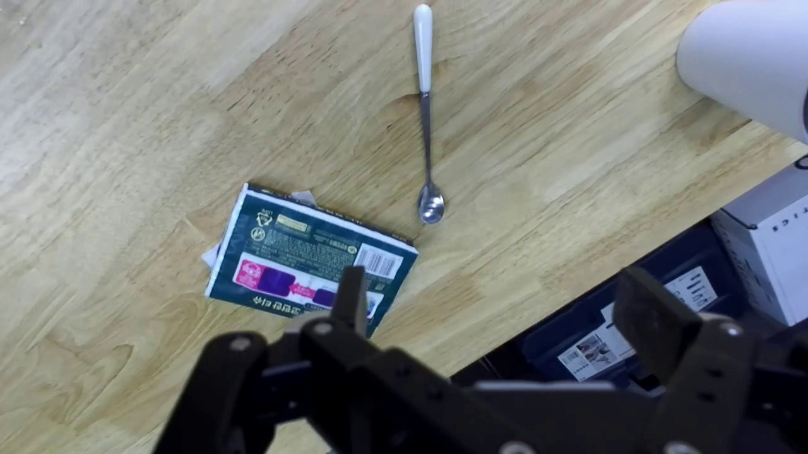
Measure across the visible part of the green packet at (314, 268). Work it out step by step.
Physical span: about 15.8 cm
Endpoints: (224, 238), (394, 296)
Span in pixels = sqrt((394 - 224)^2 + (296 - 238)^2) = 180 px
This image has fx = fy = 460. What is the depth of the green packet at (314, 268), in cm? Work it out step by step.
Depth = focal length * physical span / span in pixels = 460 * 15.8 / 180 = 40.4 cm
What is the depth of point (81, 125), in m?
0.35
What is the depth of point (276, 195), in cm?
38.2
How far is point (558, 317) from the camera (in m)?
0.81
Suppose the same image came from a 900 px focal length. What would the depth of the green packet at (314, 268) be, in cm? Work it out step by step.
Depth = focal length * physical span / span in pixels = 900 * 15.8 / 180 = 79.0 cm
